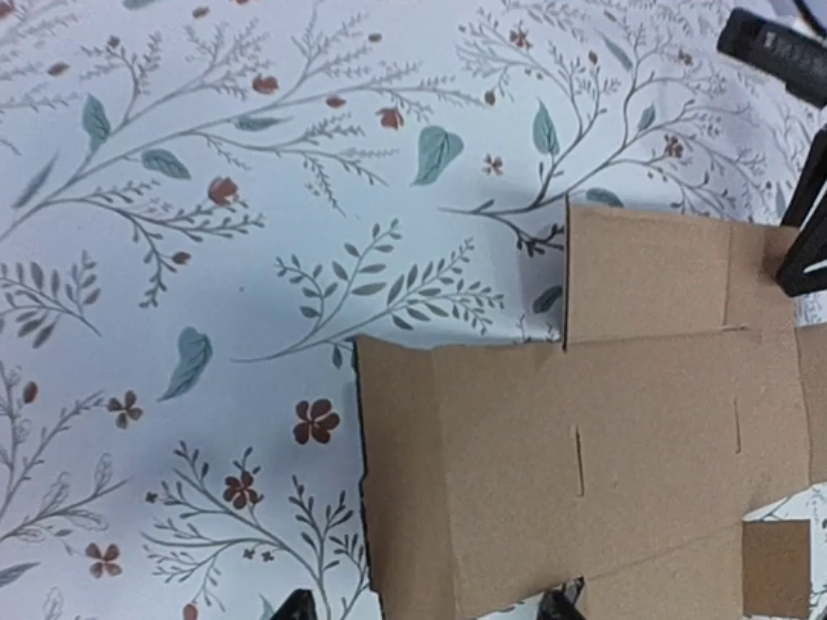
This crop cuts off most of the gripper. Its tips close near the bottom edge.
[request] What depth does the camera see the paper box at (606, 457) at?
[reply] 8.2 inches
[request] By how much should the gripper move forward to bring its tips level with the flowered table cover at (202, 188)?
[reply] 5.0 inches
[request] Tell me whether the flowered table cover sits left of the fingers.
[reply] yes
[request] I need to line up with the paper box. How far sideways?
[reply] right: 3.0 inches
[request] For pointing straight at the flowered table cover, is the needed shift up or down in the camera frame?
[reply] up
